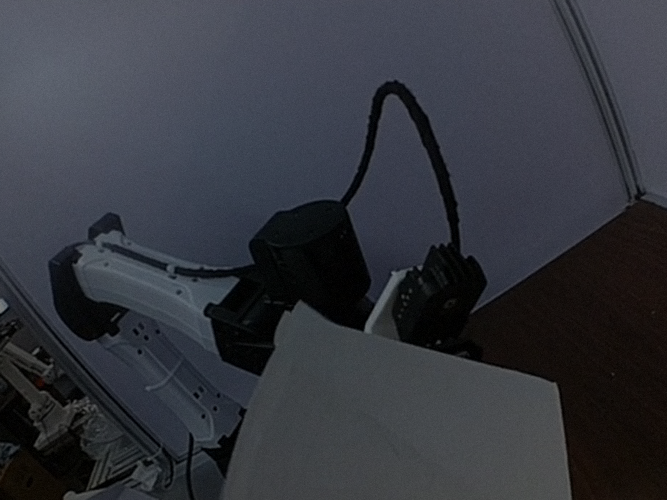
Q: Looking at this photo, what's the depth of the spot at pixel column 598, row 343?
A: Roughly 55.2 cm.
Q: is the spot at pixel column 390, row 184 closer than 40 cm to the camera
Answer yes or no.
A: No.
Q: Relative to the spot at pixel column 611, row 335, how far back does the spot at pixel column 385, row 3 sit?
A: Roughly 10.5 cm.
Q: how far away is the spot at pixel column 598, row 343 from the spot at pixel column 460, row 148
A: Roughly 35.9 cm.
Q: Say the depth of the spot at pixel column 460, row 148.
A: Roughly 73.7 cm.
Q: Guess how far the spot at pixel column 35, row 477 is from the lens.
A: Roughly 248.6 cm.
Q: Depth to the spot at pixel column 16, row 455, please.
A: Roughly 246.6 cm.
